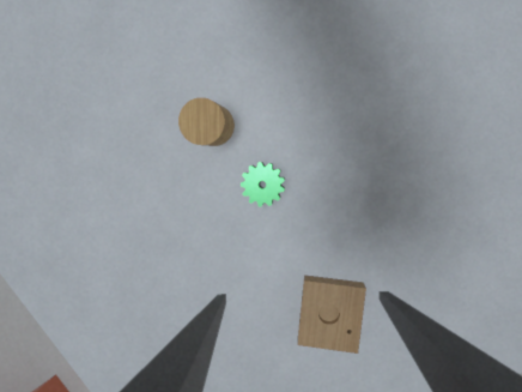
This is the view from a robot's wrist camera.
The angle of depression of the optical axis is 79 deg.
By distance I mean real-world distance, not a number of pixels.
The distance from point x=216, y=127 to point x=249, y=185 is 80 mm.
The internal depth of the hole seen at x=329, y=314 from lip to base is 8 mm.
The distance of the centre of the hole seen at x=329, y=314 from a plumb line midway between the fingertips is 140 mm.
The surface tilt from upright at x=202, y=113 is 90 deg.
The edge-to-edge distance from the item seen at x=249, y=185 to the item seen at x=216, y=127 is 43 mm.
